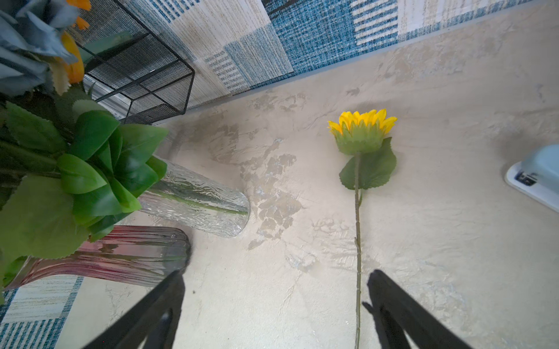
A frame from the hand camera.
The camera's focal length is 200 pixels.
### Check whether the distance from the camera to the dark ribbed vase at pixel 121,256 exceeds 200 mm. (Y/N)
Y.

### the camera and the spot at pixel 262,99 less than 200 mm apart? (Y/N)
N.

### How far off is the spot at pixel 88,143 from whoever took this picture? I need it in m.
It's about 0.168 m away.

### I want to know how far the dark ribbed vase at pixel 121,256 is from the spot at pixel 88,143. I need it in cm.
I'd say 21.6 cm.

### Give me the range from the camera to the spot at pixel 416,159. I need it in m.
0.265 m.

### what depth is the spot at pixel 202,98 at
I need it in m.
The depth is 0.600 m.

